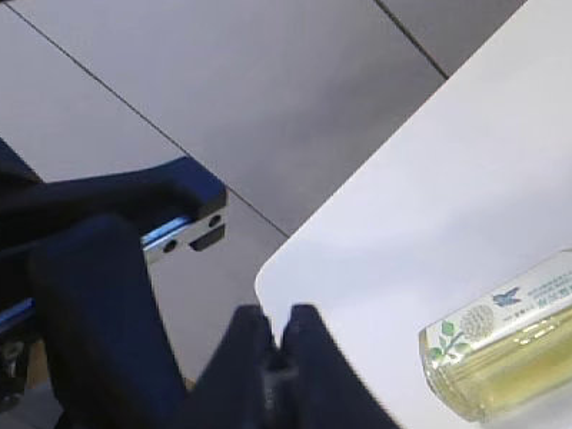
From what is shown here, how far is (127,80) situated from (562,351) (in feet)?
3.242

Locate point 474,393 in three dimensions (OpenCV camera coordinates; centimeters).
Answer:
(13.1, 12.4, 49.8)

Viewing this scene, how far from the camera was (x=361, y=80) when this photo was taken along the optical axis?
1360 millimetres

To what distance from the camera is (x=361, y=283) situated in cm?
72.5

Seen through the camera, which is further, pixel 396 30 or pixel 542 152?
pixel 396 30

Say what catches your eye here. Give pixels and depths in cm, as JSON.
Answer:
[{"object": "bottle", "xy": [571, 305], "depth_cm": 45.9}]

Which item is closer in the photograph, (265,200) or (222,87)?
(222,87)

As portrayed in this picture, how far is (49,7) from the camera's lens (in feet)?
3.875

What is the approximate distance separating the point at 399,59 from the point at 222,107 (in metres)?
0.357

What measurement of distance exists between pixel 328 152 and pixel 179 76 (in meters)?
0.342

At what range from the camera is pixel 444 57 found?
137.0 centimetres

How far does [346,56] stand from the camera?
1.330m

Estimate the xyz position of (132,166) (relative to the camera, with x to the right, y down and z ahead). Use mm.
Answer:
(-297, -93, 1350)

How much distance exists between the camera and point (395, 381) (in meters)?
0.607

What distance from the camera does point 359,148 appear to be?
1.435 metres

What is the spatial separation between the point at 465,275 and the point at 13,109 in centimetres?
93.1

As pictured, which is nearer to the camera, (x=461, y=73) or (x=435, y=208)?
(x=435, y=208)

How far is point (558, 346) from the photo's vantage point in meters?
0.472
